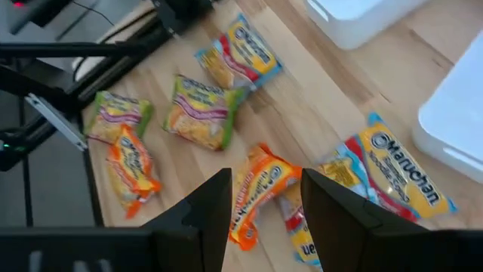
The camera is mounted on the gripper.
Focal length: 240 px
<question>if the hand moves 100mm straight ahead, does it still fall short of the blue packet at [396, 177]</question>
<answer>yes</answer>
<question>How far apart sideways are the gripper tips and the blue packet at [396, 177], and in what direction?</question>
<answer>right 167mm</answer>
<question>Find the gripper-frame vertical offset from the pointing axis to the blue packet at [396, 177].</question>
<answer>down 88mm</answer>
